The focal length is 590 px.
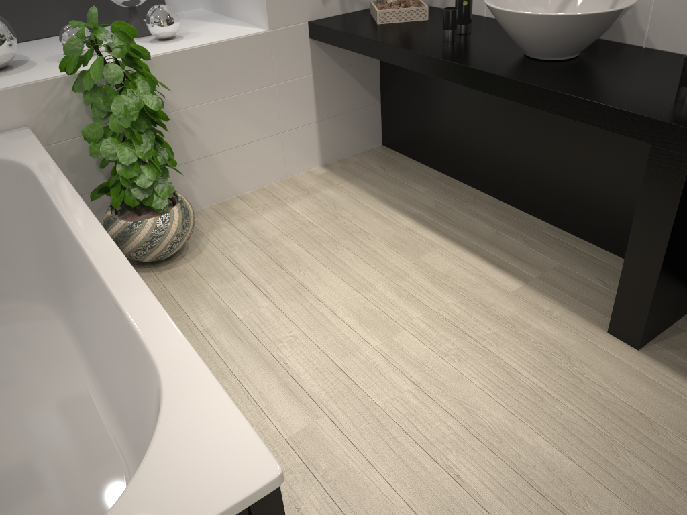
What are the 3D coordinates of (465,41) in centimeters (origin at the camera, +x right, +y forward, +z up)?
(54, 264, 87)

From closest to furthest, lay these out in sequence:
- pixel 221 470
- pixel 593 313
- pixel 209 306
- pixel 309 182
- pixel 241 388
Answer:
pixel 221 470 < pixel 241 388 < pixel 593 313 < pixel 209 306 < pixel 309 182

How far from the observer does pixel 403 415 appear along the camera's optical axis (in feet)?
6.44

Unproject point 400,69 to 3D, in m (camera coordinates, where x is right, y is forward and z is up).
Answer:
(0.33, 3.41, 0.97)

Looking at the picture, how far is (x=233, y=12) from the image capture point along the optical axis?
3303 mm

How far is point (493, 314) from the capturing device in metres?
2.36

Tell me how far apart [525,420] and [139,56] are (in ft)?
6.62

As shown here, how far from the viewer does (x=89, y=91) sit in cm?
241

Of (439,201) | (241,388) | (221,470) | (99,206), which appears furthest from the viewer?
(439,201)

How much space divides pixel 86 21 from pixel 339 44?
57.0 inches

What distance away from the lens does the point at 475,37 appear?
2680mm

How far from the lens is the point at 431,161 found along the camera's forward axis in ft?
11.4

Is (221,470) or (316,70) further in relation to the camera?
(316,70)

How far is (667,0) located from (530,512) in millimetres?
1915

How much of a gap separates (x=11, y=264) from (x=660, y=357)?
8.40 feet

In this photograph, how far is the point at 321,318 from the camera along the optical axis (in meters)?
2.40

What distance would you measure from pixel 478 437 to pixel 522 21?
1.46 metres

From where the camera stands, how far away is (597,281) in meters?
2.49

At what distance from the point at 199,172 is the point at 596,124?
6.53ft

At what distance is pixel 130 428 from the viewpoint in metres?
1.80

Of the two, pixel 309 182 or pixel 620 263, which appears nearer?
pixel 620 263

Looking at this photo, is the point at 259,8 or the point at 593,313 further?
the point at 259,8

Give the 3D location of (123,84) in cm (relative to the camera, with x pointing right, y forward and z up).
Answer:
(-91, 247, 64)
